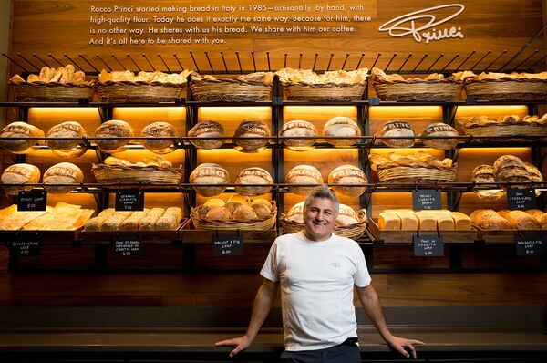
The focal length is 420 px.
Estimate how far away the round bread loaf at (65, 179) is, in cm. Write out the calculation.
Edges: (42, 178), (84, 178)
Real size ≈ 26.8 cm
Size in pixels = 84 - 42 = 42 px
Depth = focal length * real size / size in pixels = 420 * 26.8 / 42 = 268.0 cm
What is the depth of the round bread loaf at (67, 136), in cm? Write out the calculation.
Edges: (46, 135), (86, 135)
Real size ≈ 26.0 cm
Size in pixels = 86 - 46 = 40 px
Depth = focal length * real size / size in pixels = 420 * 26.0 / 40 = 273.0 cm
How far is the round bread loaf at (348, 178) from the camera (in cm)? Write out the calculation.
Edges: (327, 180), (367, 180)
Real size ≈ 25.8 cm
Size in pixels = 367 - 327 = 40 px
Depth = focal length * real size / size in pixels = 420 * 25.8 / 40 = 270.9 cm
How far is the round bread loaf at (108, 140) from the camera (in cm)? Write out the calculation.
Edges: (94, 135), (133, 135)
Real size ≈ 25.6 cm
Size in pixels = 133 - 94 = 39 px
Depth = focal length * real size / size in pixels = 420 * 25.6 / 39 = 275.7 cm
